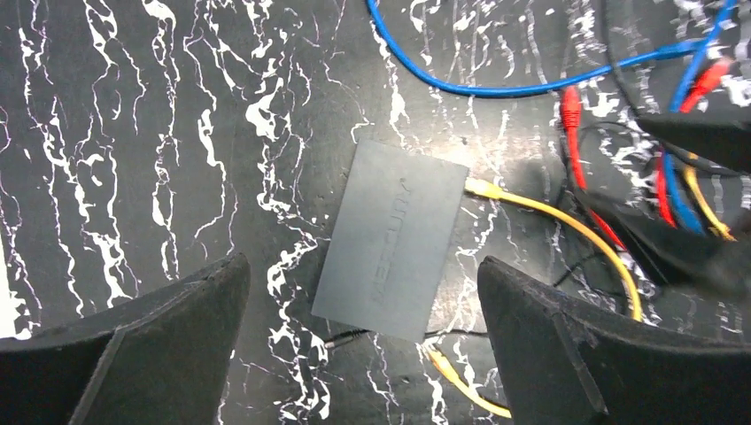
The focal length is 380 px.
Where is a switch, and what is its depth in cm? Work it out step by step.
Location: (389, 239)
Endpoints: (366, 329), (415, 155)
Size in pixels = √((415 - 366)² + (329 - 155)²) = 181 px
Physical size ≈ 15.4 cm
Distance from the camera = focal length × physical size / size in pixels = 380 × 15.4 / 181 = 32.3 cm
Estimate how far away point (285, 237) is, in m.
0.353
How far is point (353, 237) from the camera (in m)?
0.327
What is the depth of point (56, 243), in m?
0.352
